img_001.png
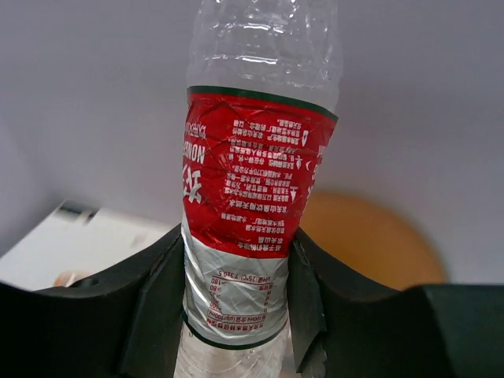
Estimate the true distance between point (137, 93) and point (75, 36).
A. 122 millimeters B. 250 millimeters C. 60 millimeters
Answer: A.
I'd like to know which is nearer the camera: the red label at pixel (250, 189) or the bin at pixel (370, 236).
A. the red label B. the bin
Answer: A.
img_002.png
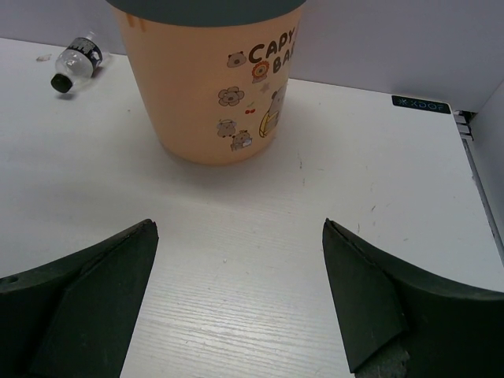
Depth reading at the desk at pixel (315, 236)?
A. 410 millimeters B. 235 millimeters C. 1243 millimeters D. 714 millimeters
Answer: A.
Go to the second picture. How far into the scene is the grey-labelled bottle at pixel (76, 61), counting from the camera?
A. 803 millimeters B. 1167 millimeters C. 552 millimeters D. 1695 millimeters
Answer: C.
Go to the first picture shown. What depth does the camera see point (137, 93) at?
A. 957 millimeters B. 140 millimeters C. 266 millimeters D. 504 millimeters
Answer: D.
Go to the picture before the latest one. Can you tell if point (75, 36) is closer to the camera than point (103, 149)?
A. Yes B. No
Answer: A.
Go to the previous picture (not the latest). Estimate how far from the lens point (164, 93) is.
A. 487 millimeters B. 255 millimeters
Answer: A.
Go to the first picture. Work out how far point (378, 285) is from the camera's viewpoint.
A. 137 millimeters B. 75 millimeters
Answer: B.
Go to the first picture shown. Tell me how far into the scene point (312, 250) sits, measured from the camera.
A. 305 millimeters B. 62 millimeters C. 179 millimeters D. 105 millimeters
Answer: D.
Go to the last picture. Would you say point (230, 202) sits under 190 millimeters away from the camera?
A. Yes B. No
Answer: B.
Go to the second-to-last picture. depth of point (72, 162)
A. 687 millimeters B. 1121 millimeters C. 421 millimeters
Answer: A.
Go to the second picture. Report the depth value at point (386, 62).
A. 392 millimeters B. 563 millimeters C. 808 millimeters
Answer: B.
